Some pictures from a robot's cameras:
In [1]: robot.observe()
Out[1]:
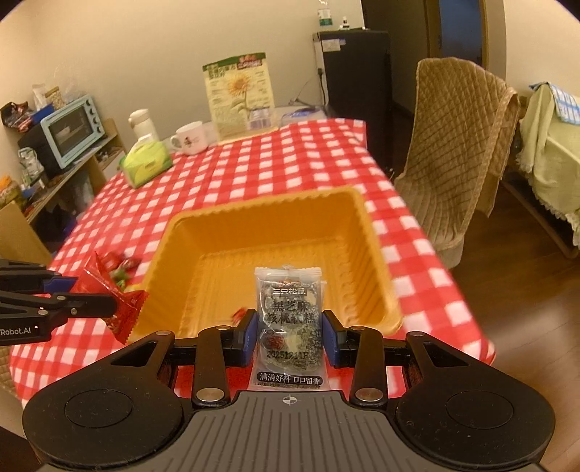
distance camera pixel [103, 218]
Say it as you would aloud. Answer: Fifty-nine centimetres.
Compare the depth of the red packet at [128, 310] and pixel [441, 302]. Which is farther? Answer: Pixel [441, 302].
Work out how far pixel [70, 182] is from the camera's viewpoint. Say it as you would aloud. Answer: One hundred fifteen centimetres.
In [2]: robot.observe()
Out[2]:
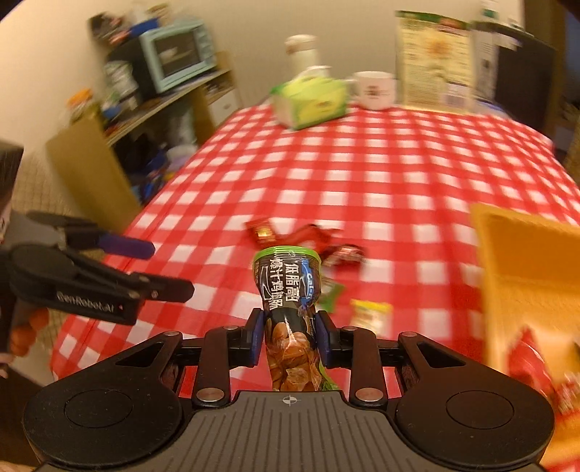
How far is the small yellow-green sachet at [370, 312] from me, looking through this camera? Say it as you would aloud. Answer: Twenty-one centimetres.
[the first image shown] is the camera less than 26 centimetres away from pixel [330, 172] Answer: No.
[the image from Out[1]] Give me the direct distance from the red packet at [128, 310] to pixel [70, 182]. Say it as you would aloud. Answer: One hundred fifty-five centimetres.
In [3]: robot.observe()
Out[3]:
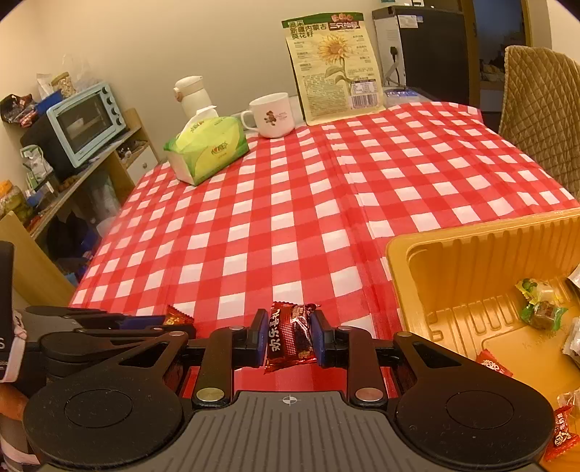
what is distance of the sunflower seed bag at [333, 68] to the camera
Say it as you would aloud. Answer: Fifty centimetres.
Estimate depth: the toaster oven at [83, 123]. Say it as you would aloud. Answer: Eighty-six centimetres.
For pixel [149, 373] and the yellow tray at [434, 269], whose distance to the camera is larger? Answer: The yellow tray at [434, 269].
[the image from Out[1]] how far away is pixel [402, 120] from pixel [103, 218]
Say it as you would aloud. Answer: Three hundred ten centimetres.
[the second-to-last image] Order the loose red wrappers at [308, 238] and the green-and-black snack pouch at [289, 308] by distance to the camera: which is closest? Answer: The green-and-black snack pouch.
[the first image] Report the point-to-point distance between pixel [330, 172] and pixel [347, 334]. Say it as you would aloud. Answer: Forty-seven centimetres.
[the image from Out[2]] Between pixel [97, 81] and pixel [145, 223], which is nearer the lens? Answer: Pixel [145, 223].
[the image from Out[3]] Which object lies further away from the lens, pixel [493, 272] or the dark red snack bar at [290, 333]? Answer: Pixel [493, 272].
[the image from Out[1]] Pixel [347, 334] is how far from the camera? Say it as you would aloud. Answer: Ten centimetres.
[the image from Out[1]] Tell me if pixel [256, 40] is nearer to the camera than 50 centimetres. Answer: No.
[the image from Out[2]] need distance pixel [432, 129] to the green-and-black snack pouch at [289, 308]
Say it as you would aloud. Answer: Fifty centimetres.
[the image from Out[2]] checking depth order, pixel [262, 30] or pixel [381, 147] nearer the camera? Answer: Pixel [381, 147].
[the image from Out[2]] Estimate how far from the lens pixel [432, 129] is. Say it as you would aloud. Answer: Forty-five centimetres.
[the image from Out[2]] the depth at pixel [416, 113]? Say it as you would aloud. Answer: Fifty-one centimetres.
